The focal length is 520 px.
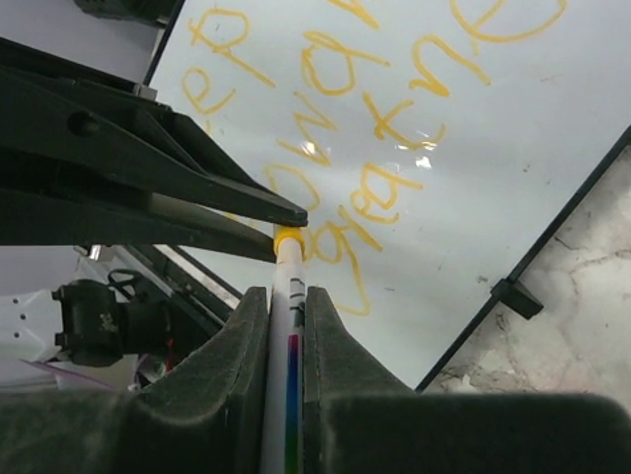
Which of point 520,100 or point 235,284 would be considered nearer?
point 520,100

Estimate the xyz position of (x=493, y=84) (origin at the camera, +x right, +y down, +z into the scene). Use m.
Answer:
(0.108, -0.093, 0.313)

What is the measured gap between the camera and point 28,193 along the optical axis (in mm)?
164

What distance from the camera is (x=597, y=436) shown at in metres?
0.04

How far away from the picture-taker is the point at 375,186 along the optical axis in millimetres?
352

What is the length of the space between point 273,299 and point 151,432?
94 millimetres

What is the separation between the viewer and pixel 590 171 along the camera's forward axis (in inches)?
12.11

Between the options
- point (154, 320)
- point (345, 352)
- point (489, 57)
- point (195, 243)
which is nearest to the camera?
point (345, 352)

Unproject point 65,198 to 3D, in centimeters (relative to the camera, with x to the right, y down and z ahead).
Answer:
(-8.2, -1.3, 17.0)

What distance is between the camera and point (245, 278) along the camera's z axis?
1.313 ft

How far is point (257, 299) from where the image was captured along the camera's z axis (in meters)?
0.13

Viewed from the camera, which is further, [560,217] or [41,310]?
[41,310]

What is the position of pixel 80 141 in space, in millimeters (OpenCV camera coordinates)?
(-75, -30, 164)

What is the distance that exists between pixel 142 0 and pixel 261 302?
0.54m

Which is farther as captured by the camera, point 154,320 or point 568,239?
point 154,320

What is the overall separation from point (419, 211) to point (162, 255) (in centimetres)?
44.9

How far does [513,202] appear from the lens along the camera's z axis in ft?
1.07

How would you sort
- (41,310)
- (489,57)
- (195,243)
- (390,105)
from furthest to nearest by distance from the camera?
(41,310) > (390,105) > (489,57) > (195,243)

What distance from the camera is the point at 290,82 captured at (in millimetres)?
353

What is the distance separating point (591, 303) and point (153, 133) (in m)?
0.28

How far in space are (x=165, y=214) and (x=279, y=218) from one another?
0.04 metres

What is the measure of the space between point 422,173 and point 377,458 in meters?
0.32

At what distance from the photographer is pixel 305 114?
0.36 m
